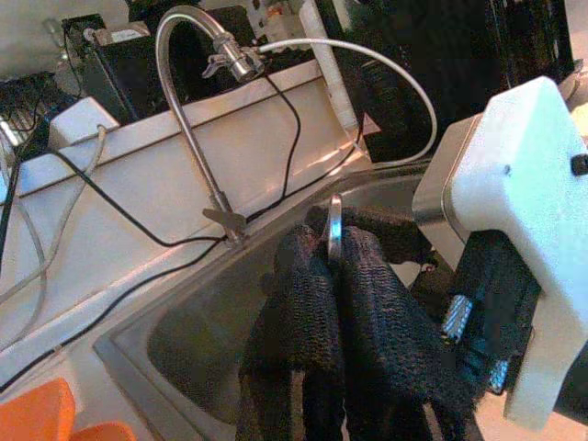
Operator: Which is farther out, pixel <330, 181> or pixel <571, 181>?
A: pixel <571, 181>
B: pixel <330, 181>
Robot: B
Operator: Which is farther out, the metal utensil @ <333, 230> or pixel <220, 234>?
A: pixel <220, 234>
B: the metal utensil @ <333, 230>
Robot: A
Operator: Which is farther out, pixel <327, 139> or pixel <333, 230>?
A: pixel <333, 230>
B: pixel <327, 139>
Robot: B
